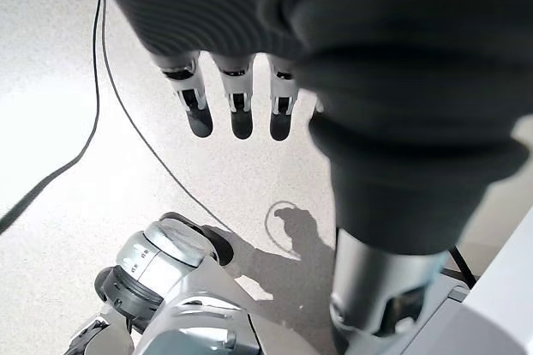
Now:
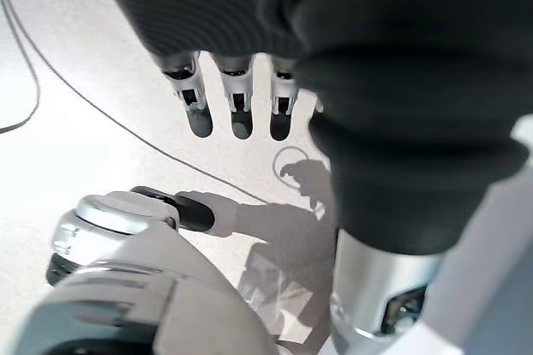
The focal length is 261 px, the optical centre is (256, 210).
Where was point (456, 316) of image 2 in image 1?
out of view
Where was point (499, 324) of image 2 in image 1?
out of view
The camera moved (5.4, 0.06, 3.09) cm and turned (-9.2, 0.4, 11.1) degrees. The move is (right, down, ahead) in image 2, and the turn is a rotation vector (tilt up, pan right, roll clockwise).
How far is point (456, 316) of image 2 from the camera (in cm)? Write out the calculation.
In image 1: out of view, so can't triangulate
Depth ≈ 45.8 cm
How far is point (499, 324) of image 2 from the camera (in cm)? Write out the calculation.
In image 1: out of view, so can't triangulate
Depth ≈ 40.3 cm
